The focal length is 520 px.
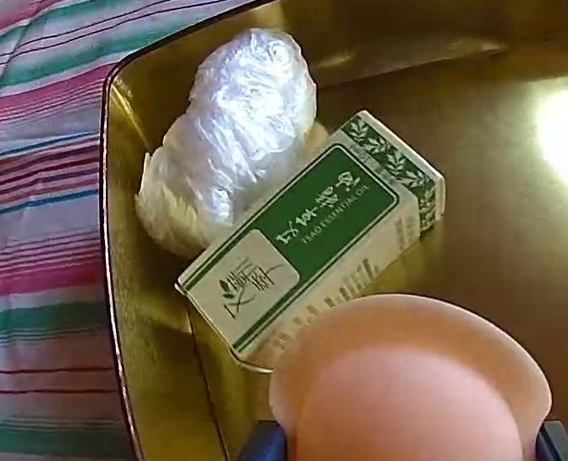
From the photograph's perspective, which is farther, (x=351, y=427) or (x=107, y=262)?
(x=107, y=262)

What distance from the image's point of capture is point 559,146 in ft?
0.552

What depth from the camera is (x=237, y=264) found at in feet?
0.442

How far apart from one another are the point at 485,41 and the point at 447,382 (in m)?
0.149

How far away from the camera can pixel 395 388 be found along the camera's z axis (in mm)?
101

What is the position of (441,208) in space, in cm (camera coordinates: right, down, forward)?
(4.7, -0.7, 15.1)

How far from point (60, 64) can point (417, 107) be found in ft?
0.607

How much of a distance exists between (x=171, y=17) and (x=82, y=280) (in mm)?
135

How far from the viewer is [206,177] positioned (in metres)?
0.143

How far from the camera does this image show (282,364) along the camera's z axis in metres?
0.120

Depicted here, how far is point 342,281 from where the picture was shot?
134 mm

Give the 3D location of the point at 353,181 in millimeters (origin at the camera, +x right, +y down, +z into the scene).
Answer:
(18, -13, 134)

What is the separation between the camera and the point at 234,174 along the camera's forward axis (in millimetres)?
144

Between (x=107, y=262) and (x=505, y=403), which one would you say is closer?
(x=505, y=403)

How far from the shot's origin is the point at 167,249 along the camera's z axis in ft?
0.506

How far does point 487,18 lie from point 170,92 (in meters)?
0.121

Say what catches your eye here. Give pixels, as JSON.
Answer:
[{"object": "crumpled clear plastic bag", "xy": [234, 134]}, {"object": "orange-capped clear bottle", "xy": [411, 437]}]

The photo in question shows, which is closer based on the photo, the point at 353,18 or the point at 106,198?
the point at 106,198
